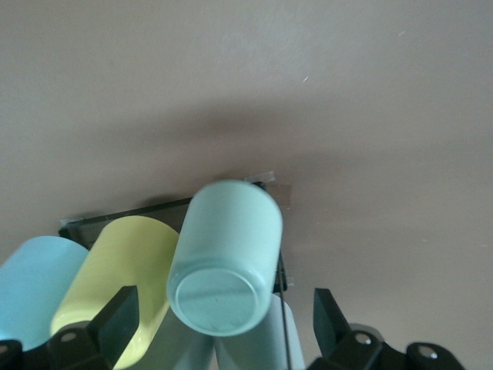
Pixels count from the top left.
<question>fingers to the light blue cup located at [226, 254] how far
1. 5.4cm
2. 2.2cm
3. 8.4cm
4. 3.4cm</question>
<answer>2</answer>
